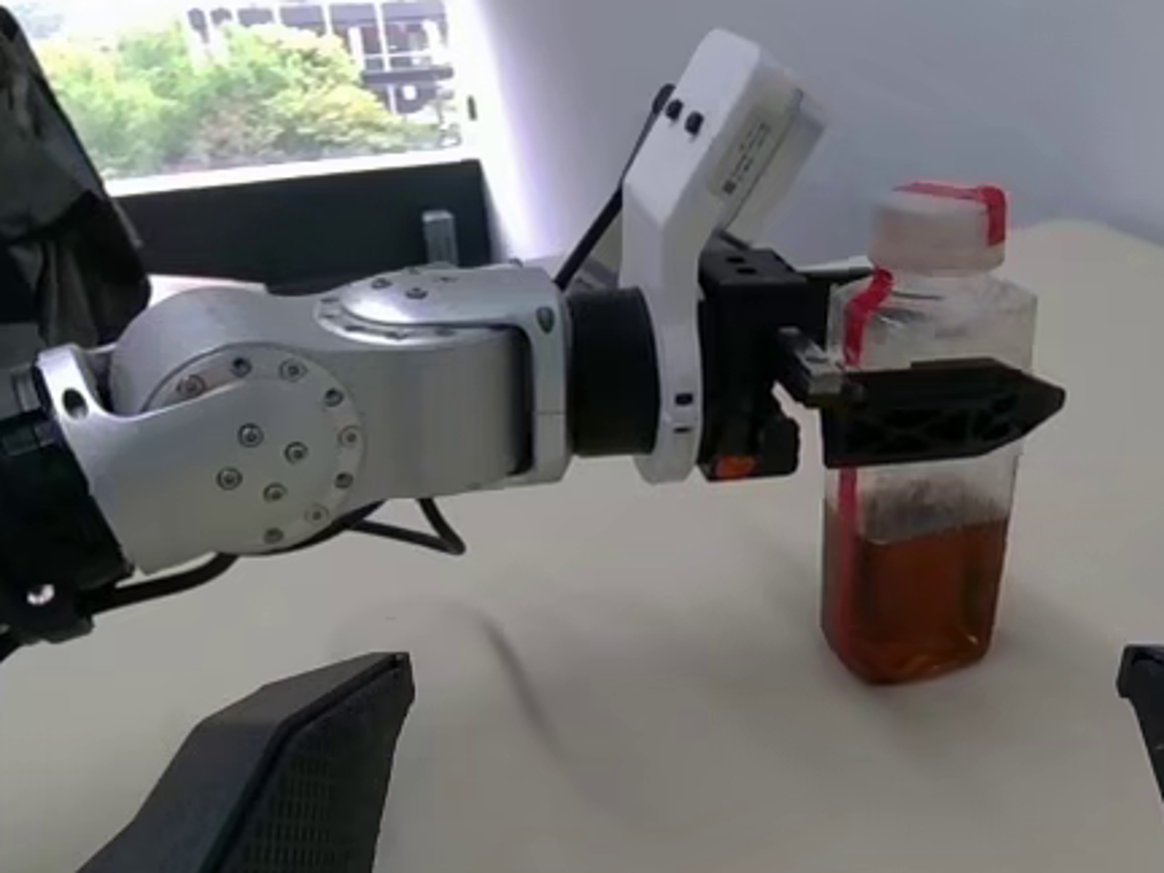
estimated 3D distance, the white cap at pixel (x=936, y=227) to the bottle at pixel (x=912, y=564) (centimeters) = 10.5
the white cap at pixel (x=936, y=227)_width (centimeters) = 2.6
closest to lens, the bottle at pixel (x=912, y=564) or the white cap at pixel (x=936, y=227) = white cap
